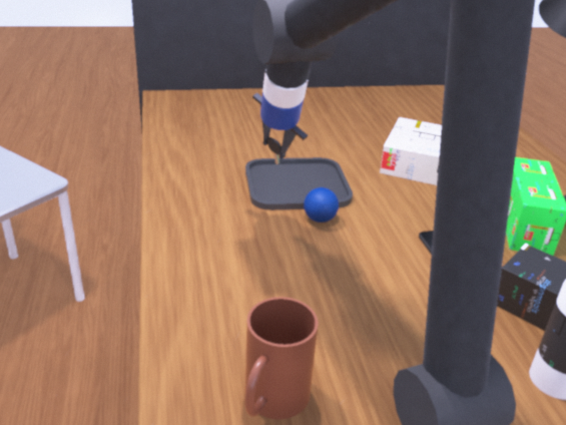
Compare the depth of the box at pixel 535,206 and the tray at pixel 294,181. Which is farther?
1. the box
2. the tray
2. the tray
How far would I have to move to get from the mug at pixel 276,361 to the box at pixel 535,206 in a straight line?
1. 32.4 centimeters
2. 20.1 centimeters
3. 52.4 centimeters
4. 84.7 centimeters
3. 52.4 centimeters
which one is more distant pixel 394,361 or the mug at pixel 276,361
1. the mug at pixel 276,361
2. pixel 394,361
2. pixel 394,361
